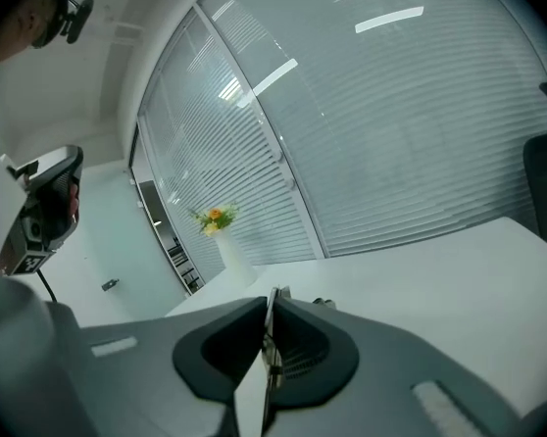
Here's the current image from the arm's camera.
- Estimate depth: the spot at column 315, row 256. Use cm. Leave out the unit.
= 52
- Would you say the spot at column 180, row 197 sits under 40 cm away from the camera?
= No
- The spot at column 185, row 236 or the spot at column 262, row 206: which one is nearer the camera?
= spot at column 262, row 206
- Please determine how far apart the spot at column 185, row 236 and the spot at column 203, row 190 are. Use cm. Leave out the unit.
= 51
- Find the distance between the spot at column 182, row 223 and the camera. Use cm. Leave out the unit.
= 101
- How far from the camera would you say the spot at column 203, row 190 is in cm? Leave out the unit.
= 76
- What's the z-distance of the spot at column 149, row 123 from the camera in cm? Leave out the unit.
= 90
